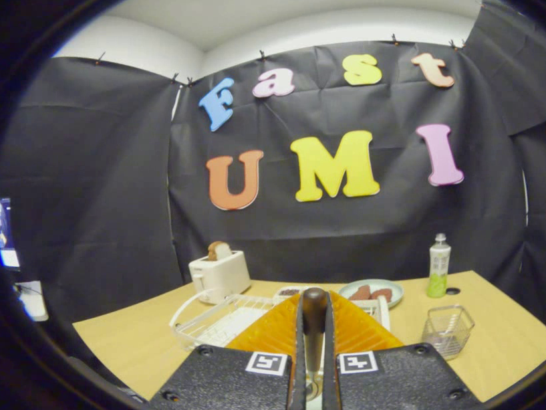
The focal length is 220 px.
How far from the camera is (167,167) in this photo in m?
1.172

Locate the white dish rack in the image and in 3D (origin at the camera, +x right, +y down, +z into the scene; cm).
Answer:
[216,320], at (-17.8, 36.5, 50.8)

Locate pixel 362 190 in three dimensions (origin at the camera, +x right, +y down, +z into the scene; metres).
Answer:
(0.354, -0.066, 0.806)

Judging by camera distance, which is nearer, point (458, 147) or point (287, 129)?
point (458, 147)

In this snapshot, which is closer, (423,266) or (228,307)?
(228,307)

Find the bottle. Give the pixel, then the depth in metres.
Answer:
[438, 267], 0.425 metres

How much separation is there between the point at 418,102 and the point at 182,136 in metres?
1.272

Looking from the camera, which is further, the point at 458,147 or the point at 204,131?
the point at 204,131

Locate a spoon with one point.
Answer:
[313,327]

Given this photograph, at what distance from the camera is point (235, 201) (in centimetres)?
103.0

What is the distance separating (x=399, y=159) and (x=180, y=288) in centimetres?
110.2

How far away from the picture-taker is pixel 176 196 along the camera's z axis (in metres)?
1.147

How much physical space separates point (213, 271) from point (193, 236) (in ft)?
1.778

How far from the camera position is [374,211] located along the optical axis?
2.544 feet

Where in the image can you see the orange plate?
(273,330)

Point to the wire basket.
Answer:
(447,329)

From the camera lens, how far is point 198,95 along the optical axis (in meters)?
1.189

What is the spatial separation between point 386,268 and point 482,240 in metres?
0.461

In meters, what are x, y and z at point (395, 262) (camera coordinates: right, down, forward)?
(0.473, 0.265, 0.722)

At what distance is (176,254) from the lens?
1.157 meters

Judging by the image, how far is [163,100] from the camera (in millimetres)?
1104

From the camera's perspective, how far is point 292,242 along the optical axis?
91.1 centimetres
